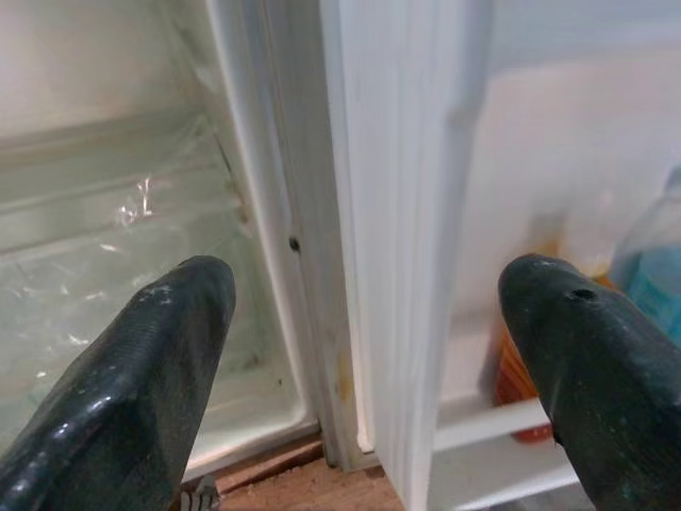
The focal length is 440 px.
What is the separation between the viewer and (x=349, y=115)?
0.19 m

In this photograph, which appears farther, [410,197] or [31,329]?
[31,329]

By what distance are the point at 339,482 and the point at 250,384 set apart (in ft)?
0.47

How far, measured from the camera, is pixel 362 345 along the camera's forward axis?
29.8cm

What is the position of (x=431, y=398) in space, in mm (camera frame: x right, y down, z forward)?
(48, 78, 238)

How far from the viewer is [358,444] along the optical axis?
1.309 ft

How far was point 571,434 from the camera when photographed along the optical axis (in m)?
0.08

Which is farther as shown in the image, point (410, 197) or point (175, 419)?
point (410, 197)

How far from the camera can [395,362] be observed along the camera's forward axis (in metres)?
0.25

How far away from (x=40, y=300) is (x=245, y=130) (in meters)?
0.29

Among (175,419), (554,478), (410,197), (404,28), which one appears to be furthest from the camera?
(554,478)

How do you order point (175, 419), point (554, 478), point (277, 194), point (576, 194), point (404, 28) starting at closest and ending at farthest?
point (175, 419) → point (404, 28) → point (277, 194) → point (576, 194) → point (554, 478)

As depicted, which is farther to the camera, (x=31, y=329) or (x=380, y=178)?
(x=31, y=329)

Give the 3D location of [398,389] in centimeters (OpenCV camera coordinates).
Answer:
(3.3, 8.0, 26.2)

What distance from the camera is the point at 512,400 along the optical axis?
0.34 m

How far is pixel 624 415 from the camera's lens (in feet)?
0.20

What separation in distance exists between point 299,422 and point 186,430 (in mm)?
406

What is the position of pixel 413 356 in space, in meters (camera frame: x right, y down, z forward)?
(0.036, 0.052, 0.225)

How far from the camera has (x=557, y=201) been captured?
29.1cm

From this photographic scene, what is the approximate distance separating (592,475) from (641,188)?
29.8cm

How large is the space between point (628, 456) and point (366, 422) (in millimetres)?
325

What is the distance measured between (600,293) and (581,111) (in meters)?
0.22

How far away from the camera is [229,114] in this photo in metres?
0.21
